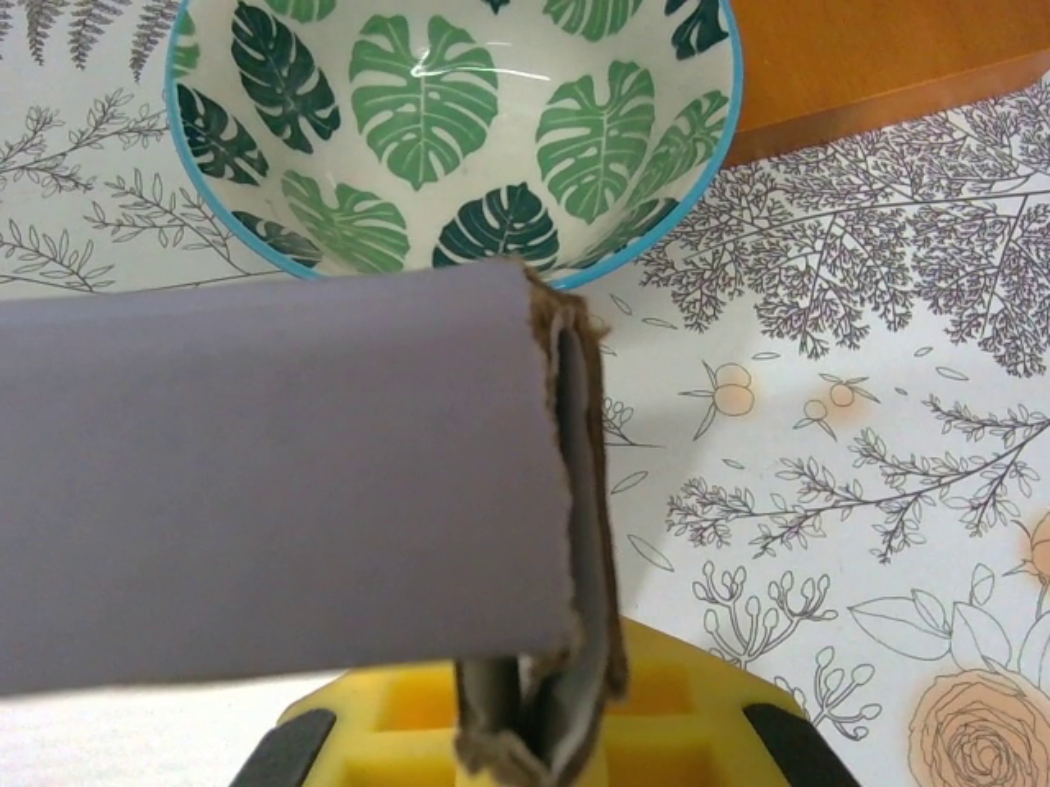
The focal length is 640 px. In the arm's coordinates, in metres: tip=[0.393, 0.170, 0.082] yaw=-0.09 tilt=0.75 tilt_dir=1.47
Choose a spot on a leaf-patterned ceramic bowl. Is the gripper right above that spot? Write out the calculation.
Leaf-patterned ceramic bowl: pixel (461, 133)
Going straight down, the gripper lands at: (533, 622)
Gap right in the image ~ -0.018 m
Gap up in the image ~ 0.132 m
Image right, in the arm's axes = (cos(yaw), sin(yaw)) = (cos(-0.09), sin(-0.09)) = (0.996, -0.090)
Image up, in the arm's axes = (-sin(yaw), cos(yaw)) = (0.090, 0.996)
Move = gap right * image right + gap up * image up = -0.018 * (0.996, -0.090) + 0.132 * (0.090, 0.996) = (-0.006, 0.133) m
Goal = tip + move = (0.393, 0.170) + (-0.006, 0.133) = (0.387, 0.303) m
Distance to move = sqrt((-0.006)**2 + 0.133**2) = 0.133 m
Lined up (within 0.02 m)? 0.133 >= 0.02, so no
